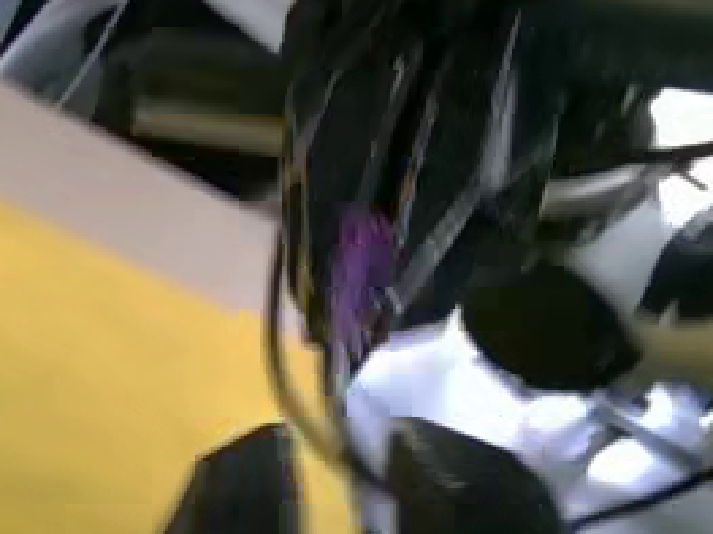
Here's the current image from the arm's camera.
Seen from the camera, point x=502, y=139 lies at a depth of 15.6 centimetres.
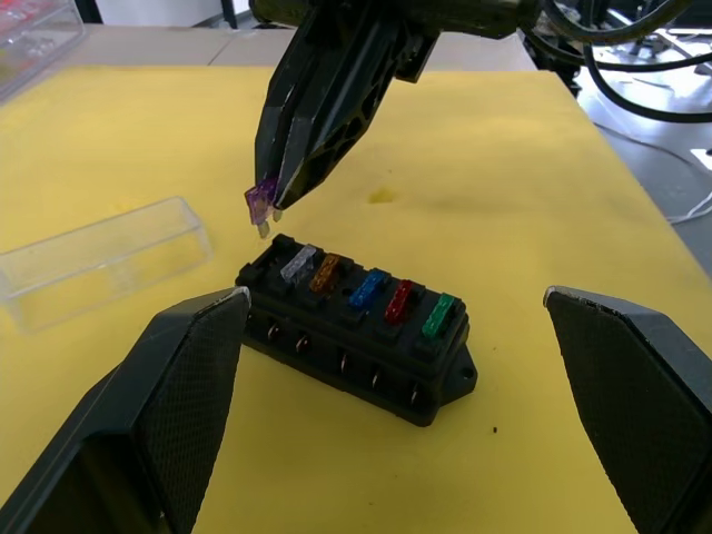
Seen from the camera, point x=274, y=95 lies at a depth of 14.4 centimetres.
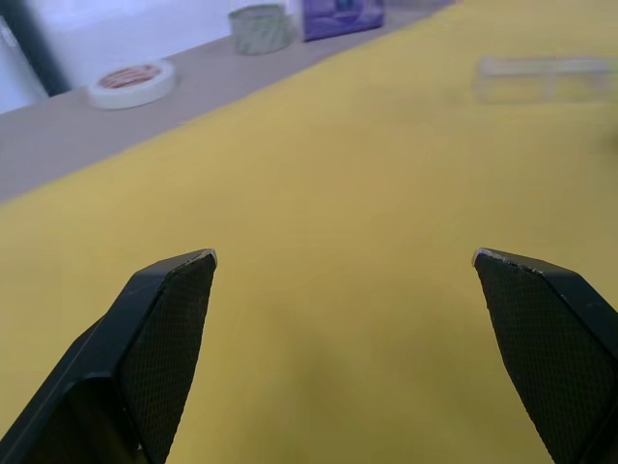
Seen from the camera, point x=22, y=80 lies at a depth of 81.1 centimetres.
